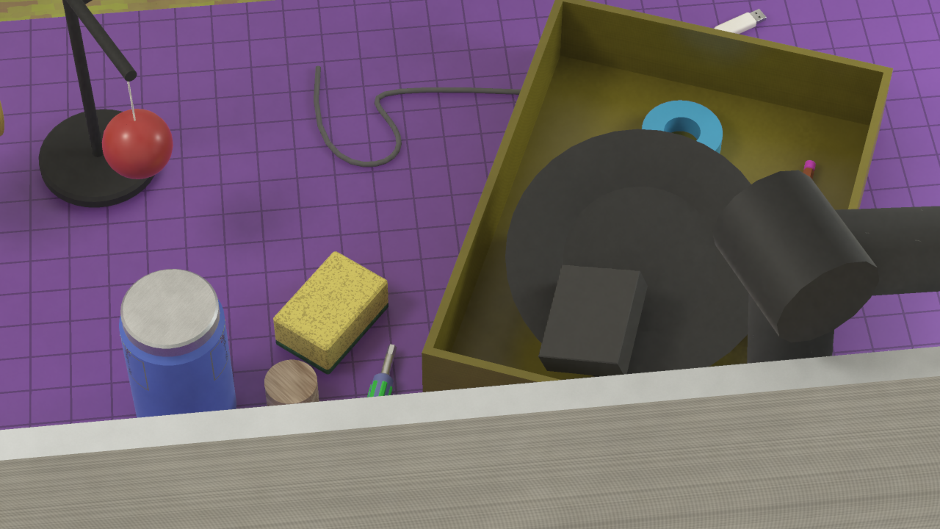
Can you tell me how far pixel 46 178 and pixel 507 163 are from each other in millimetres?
399

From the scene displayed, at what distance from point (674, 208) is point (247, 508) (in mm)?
661

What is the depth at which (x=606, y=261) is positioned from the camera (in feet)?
6.36

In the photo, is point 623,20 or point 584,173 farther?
point 623,20

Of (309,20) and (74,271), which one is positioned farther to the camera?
(309,20)

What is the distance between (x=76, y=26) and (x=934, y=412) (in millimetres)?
855

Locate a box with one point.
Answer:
(593,321)

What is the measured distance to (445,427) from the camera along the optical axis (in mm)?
1341

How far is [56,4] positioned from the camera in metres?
3.43

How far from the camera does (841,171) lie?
2.08 metres

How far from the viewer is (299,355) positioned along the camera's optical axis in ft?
6.43

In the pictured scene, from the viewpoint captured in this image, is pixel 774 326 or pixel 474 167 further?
pixel 474 167

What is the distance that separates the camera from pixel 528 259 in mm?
1935

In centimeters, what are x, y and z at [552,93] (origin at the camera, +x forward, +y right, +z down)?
(213.1, 7.4, -15.2)

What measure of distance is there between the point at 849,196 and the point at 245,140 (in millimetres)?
529

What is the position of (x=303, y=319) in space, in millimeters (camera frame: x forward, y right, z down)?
(1942, -135, 44)

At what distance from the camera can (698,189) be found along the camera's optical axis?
194.8 cm

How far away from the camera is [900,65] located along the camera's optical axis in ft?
7.07
